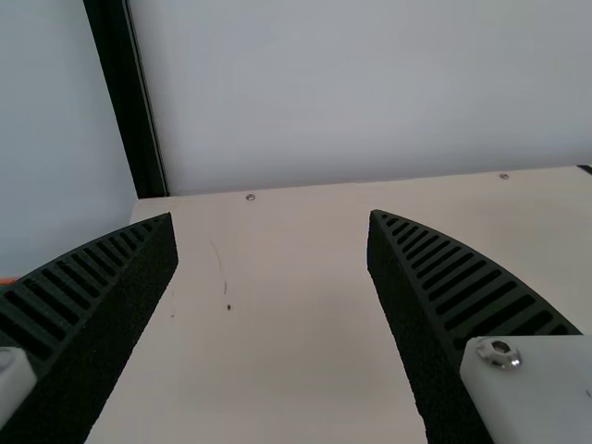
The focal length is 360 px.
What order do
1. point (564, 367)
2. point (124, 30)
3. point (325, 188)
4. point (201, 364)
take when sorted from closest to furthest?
1. point (564, 367)
2. point (201, 364)
3. point (124, 30)
4. point (325, 188)

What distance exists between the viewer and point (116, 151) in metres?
0.534

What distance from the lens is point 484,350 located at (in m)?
0.067

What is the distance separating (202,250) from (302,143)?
251 mm

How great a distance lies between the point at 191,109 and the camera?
0.516 m

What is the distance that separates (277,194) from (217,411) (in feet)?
1.047

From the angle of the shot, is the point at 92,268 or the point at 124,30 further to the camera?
the point at 124,30

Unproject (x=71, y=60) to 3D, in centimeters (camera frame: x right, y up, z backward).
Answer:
(-28.0, 19.4, -44.6)

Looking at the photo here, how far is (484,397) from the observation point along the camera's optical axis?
6.2 cm

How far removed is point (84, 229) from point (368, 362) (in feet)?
1.706

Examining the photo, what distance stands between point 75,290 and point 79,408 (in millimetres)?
27

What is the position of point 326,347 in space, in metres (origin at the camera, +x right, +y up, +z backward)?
(0.029, -0.127, -0.349)

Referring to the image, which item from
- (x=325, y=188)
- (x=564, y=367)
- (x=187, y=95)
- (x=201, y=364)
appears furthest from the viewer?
(x=325, y=188)

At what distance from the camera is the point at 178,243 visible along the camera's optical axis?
1.493 ft

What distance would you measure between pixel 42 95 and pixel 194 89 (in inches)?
7.67

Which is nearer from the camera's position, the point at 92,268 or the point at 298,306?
the point at 92,268

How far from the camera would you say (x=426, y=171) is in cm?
68.1

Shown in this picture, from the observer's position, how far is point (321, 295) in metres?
0.398

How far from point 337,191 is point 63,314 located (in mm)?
490

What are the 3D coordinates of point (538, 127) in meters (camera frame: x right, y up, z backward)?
(0.458, 0.168, -0.674)

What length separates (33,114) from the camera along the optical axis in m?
0.480

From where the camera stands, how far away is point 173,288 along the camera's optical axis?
39.8 centimetres
